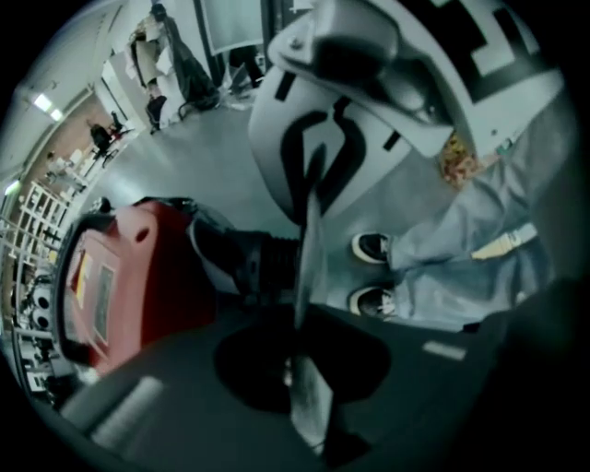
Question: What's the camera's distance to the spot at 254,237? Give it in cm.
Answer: 11.4

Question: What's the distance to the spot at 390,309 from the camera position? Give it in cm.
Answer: 34.9

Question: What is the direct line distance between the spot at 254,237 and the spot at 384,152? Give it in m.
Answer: 0.111

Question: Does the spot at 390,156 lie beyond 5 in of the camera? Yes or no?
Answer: No.

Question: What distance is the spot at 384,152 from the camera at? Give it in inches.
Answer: 2.6

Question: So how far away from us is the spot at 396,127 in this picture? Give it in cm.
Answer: 5.3

